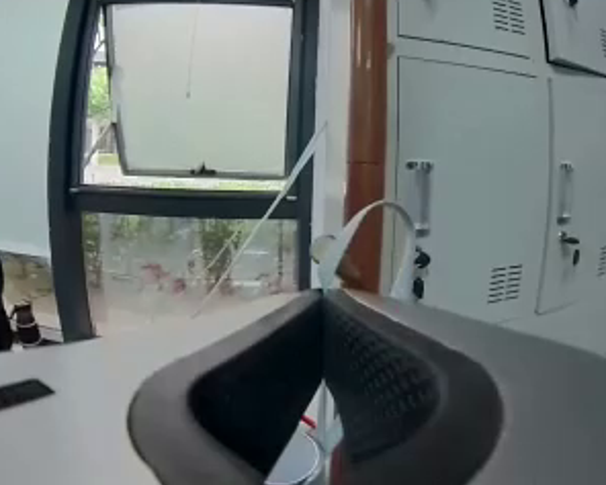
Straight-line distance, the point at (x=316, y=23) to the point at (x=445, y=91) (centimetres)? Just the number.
80
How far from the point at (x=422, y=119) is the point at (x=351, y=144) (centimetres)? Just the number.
22
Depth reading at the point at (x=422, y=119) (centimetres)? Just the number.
39
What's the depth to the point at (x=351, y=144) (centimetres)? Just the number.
23
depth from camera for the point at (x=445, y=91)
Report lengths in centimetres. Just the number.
38
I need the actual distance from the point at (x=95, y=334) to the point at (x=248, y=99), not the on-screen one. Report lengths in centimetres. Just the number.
124
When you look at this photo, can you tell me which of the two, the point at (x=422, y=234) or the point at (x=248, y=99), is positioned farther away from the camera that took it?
point at (x=248, y=99)
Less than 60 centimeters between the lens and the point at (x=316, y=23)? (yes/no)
No
